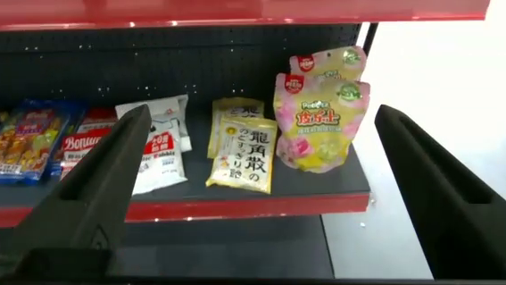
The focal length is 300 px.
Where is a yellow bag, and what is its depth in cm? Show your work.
Position in the image: (246, 138)
Opposite edges: (219, 150), (273, 157)
Size in pixels = √((273 − 219)² + (157 − 150)²) = 54 px
True size ≈ 11.7 cm
Depth = focal length × true size ÷ size in pixels = 300 × 11.7 ÷ 54 = 65.0 cm
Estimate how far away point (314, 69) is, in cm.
59.7
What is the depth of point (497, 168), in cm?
133.0
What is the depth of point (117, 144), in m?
0.10
